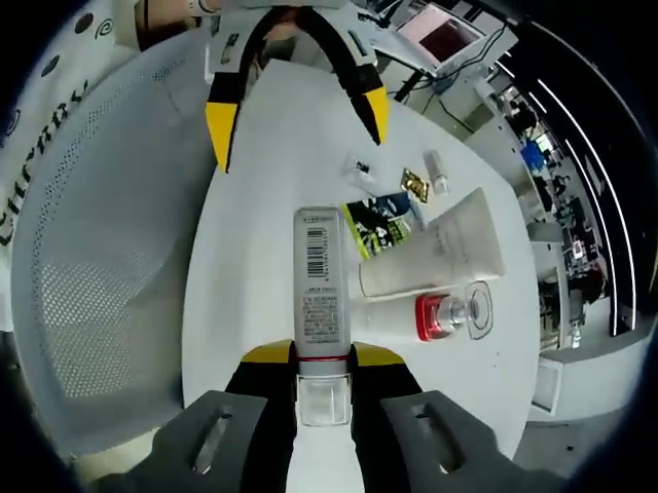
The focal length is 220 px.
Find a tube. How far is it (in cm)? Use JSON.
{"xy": [455, 252], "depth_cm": 13.3}
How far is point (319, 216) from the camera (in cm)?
12.2
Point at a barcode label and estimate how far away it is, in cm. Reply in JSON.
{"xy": [316, 235], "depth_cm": 11.8}
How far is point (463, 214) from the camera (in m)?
0.13
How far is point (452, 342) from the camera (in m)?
0.31
